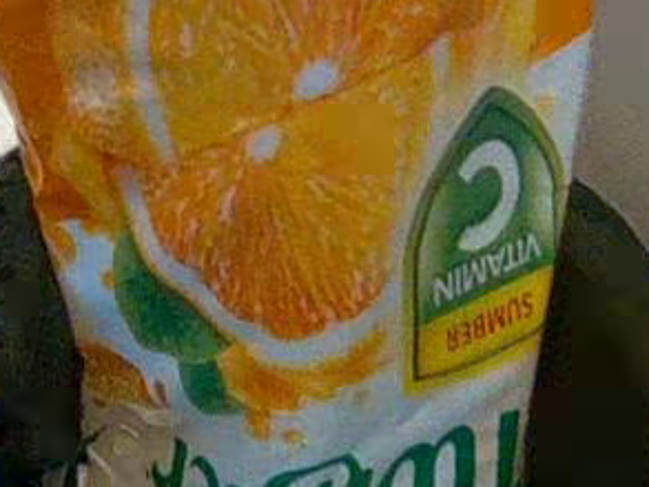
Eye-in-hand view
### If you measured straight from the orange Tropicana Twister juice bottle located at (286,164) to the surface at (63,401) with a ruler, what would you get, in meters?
0.024

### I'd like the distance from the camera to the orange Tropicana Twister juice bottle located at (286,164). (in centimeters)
5.9

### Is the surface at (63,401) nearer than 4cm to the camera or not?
no

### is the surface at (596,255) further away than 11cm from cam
no

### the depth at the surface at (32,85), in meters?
0.059

